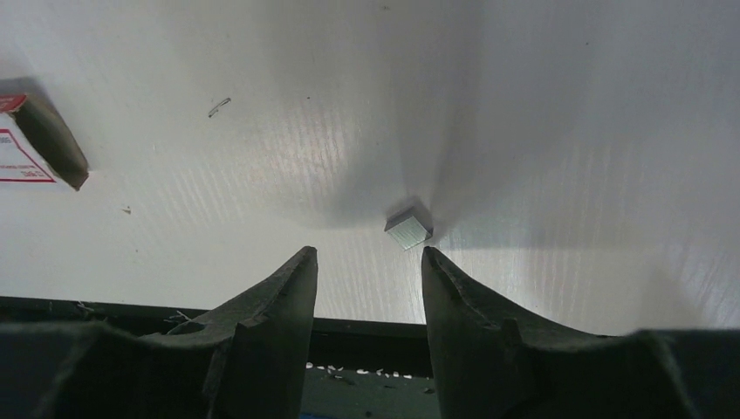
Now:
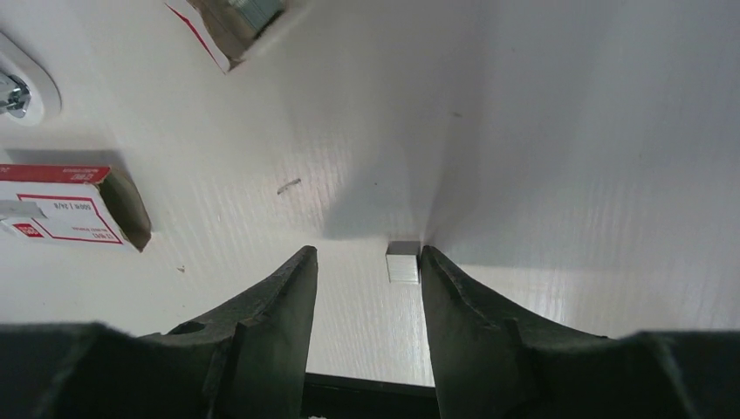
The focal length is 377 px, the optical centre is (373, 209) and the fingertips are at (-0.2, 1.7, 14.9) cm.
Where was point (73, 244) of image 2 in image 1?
[7, 187]
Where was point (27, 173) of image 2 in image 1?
out of view
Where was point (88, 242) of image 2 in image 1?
[18, 182]
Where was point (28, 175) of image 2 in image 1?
out of view
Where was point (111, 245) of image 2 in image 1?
[43, 184]
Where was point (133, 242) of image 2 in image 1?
[67, 180]
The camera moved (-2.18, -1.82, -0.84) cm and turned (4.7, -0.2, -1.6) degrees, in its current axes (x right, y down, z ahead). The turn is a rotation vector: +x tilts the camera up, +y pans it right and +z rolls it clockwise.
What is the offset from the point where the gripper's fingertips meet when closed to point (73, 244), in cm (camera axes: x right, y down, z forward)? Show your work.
Match in image 1: (7, 187)
Lens distortion: small
Without the rotation = (7, 187) rotated by (-4.7, 0.2, 1.6) degrees = (11, 208)
Parallax in x = 11 − 73 = -62 px
Pixels from centre = 11 − 373 = -362 px
Depth = (focal length × move right − pixels from centre × move ahead) ÷ parallax = (377 × (-2.18) − (-362) × (-0.84)) ÷ (-62) = (-821.86 − 304.08) ÷ (-62) = -1125.94 ÷ (-62) = 18.2 cm
Right of the camera ≈ -14.7 cm
Down from the camera ≈ 1.7 cm
From the fingertips = (right, down, depth) − fingertips = (-14.7, 1.7, 18.2) − (-0.2, 1.7, 14.9) = (-14.5, 0.0, 3.3) cm
Between the fingers? no
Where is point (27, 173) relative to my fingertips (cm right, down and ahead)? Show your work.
Match in image 1: out of view, so can't triangulate
Depth ≈ 16.4 cm
Right of the camera ≈ -15.3 cm
Down from the camera ≈ -1.6 cm
From the fingertips = (right, down, depth) − fingertips = (-15.3, -1.6, 16.4) − (-0.2, 1.7, 14.9) = (-15.1, -3.3, 1.5) cm
Between the fingers? no
